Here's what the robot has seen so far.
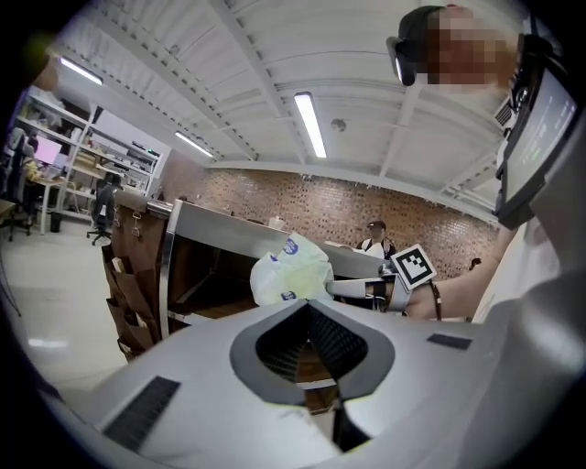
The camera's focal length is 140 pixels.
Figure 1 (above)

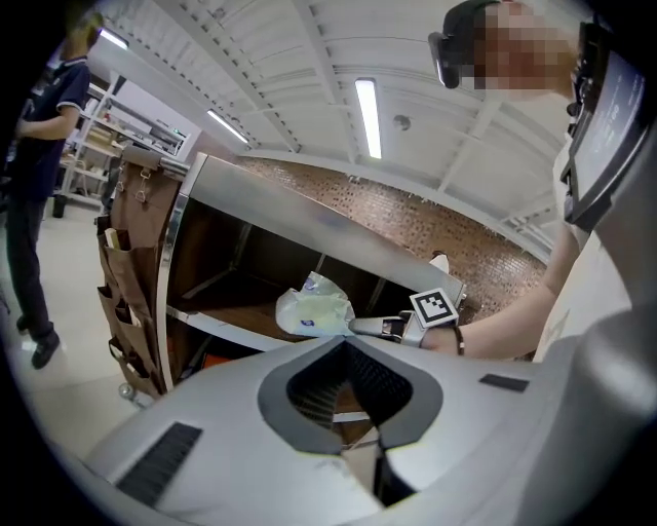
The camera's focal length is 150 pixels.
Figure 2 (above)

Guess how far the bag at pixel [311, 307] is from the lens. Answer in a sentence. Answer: The z-distance from the camera to the bag at pixel [311, 307] is 0.28 meters.
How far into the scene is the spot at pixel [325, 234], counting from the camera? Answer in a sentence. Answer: The camera is separated from the spot at pixel [325, 234] by 0.27 meters.
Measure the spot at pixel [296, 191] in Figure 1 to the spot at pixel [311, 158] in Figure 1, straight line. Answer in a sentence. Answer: From the spot at pixel [296, 191] in Figure 1 to the spot at pixel [311, 158] in Figure 1 it is 0.84 meters.
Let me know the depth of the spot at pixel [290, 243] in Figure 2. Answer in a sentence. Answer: The depth of the spot at pixel [290, 243] in Figure 2 is 0.65 meters.
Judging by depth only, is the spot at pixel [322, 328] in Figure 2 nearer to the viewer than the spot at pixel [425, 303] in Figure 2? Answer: no
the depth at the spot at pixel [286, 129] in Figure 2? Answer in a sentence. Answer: The camera sees the spot at pixel [286, 129] in Figure 2 at a depth of 2.26 meters.
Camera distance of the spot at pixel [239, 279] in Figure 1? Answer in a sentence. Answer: The spot at pixel [239, 279] in Figure 1 lies at roughly 0.69 meters from the camera.
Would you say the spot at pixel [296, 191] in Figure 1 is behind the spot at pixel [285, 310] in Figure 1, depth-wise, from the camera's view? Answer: yes
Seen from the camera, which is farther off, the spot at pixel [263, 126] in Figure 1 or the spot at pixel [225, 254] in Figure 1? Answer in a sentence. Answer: Between the spot at pixel [263, 126] in Figure 1 and the spot at pixel [225, 254] in Figure 1, the one lying at greater depth is the spot at pixel [263, 126] in Figure 1.
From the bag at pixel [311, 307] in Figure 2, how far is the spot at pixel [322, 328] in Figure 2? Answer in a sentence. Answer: The bag at pixel [311, 307] in Figure 2 and the spot at pixel [322, 328] in Figure 2 are 0.05 meters apart.
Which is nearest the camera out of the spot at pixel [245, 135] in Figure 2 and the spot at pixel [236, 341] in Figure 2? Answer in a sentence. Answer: Of the spot at pixel [245, 135] in Figure 2 and the spot at pixel [236, 341] in Figure 2, the one in front from the camera's view is the spot at pixel [236, 341] in Figure 2.
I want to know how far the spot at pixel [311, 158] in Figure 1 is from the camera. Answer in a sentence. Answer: Along the camera's viewing axis, the spot at pixel [311, 158] in Figure 1 is 2.73 meters out.
